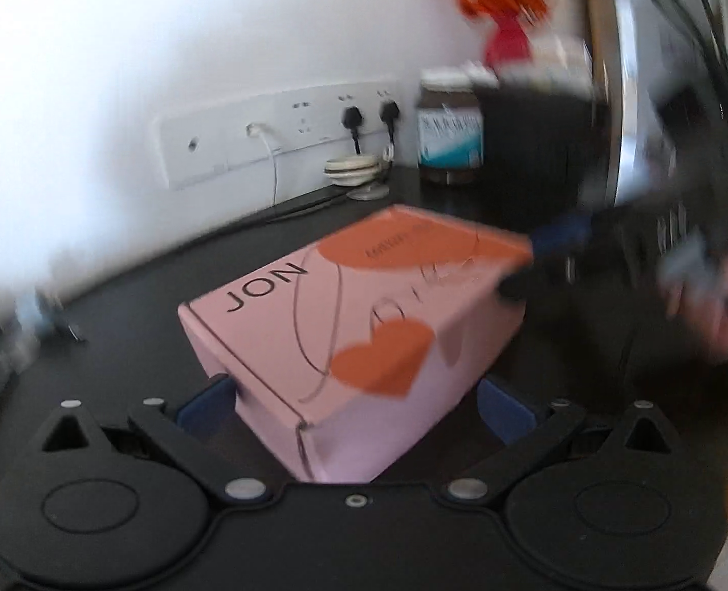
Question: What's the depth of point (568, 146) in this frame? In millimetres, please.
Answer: 460

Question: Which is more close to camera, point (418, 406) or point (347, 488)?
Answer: point (347, 488)

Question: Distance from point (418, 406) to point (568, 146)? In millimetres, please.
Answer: 483

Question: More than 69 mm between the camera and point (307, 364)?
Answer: Yes

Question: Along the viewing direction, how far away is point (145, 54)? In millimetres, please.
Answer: 335

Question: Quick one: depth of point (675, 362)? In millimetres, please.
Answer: 185

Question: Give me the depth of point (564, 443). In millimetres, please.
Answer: 77

